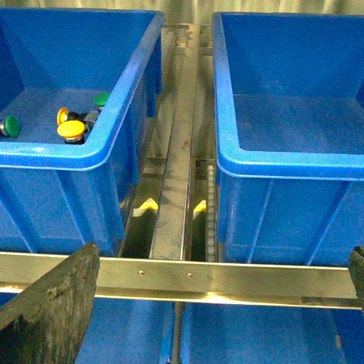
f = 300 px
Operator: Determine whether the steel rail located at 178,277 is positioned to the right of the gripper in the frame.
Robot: No
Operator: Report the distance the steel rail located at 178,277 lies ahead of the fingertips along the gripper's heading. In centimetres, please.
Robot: Still 16.2 centimetres.
